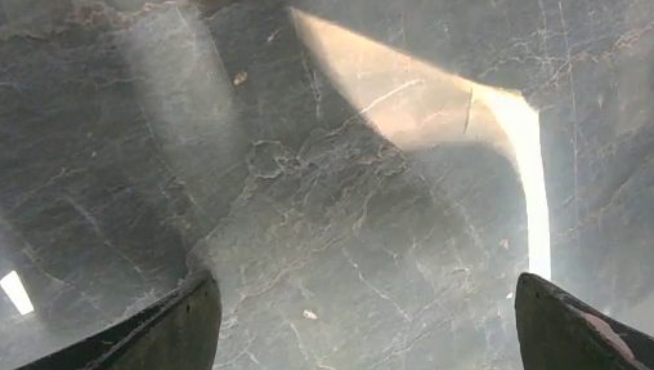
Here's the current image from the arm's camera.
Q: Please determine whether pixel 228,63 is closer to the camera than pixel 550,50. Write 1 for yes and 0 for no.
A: 1
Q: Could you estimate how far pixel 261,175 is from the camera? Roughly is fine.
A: Approximately 15 cm.
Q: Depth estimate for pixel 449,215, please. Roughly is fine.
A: Approximately 18 cm.
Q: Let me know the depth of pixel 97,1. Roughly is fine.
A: Approximately 12 cm.
